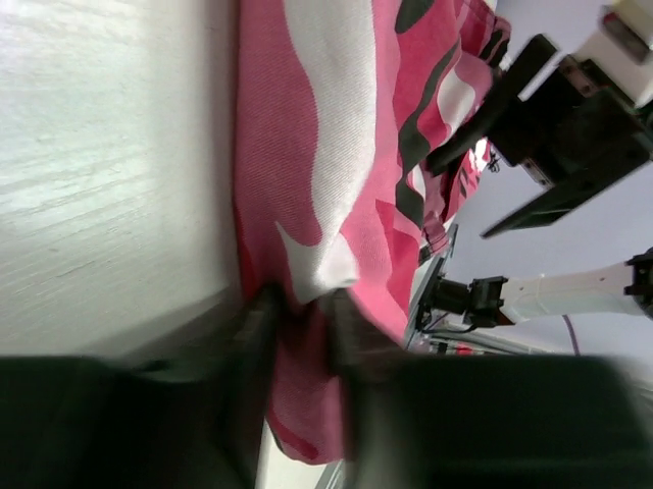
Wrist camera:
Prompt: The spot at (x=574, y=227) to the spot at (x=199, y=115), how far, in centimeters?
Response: 98.8 centimeters

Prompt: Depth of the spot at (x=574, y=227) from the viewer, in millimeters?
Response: 886 millimeters

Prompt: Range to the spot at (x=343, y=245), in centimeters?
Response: 13.4 centimeters

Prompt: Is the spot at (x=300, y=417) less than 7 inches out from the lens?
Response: Yes

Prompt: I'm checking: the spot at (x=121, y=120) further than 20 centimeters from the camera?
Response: No

